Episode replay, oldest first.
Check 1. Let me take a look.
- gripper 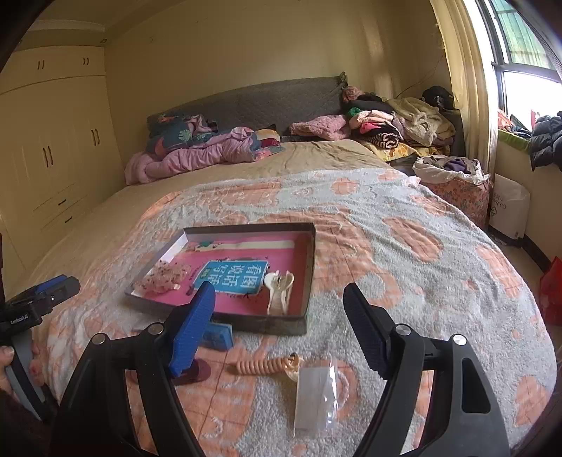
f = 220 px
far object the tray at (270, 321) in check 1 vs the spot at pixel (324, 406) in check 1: tray at (270, 321) in check 1
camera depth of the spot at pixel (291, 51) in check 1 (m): 1.64
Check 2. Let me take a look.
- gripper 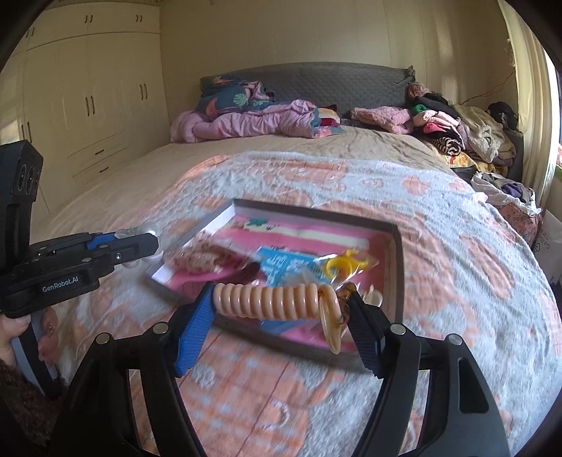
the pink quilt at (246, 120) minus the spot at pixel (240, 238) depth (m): 0.89
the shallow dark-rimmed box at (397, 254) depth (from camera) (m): 0.26
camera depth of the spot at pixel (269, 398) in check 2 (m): 0.15
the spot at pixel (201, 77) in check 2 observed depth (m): 1.94
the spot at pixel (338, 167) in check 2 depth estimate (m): 0.61
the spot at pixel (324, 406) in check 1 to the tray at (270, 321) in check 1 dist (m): 0.12
